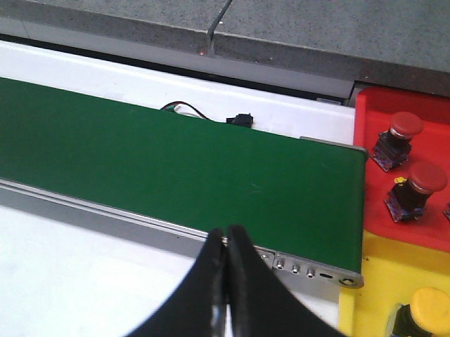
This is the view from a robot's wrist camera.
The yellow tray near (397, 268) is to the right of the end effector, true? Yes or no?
yes
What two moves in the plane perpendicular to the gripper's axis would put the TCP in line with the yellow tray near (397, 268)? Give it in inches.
7.3 in right; 6.8 in down
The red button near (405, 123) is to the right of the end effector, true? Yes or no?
yes
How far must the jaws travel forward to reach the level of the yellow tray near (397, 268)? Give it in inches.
around 8.5 in
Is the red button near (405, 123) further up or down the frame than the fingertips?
up
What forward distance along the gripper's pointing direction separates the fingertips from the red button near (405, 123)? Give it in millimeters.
around 307 mm
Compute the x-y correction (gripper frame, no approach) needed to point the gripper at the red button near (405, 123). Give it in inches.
8.3 in right; 1.3 in down
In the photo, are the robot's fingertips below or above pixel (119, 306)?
above
